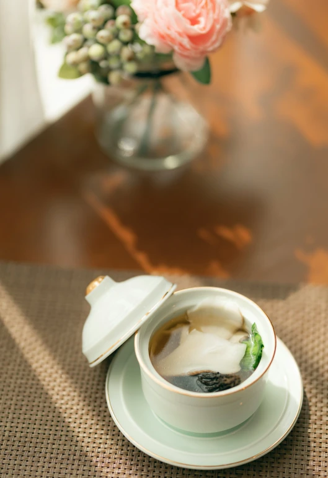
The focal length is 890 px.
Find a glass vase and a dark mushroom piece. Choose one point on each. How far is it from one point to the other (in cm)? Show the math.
Glass vase: pixel (150, 122), depth ~ 100.3 cm
Dark mushroom piece: pixel (217, 381), depth ~ 63.2 cm
Gap across the image ~ 24.1 cm
Depth gap = 100.3 - 63.2 = 37.1 cm
Total distance = sqrt(gap across the image**2 + depth gap**2) = sqrt(24.1**2 + 37.1**2) = 44.2 cm
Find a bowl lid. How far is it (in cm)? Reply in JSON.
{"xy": [119, 311], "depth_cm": 65.7}
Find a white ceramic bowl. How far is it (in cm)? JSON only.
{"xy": [195, 402], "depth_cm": 61.6}
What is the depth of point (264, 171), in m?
1.000
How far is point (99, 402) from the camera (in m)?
0.705
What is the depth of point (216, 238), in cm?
90.0
